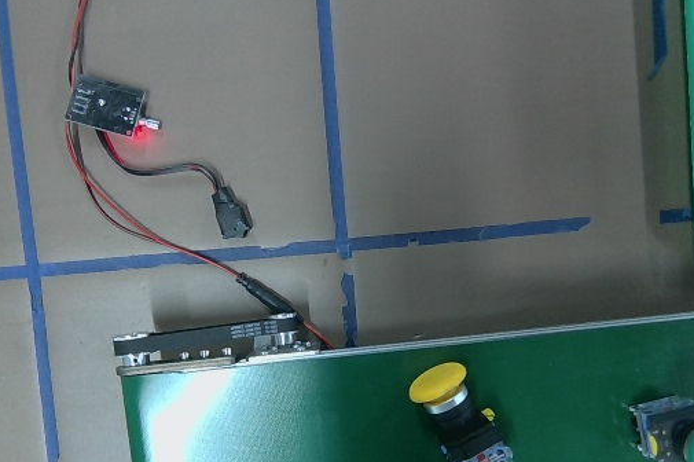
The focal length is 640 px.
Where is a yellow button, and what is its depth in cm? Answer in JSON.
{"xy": [439, 380], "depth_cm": 41.3}
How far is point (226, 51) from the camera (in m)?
0.473
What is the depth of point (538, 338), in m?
0.414
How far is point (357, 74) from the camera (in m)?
0.472
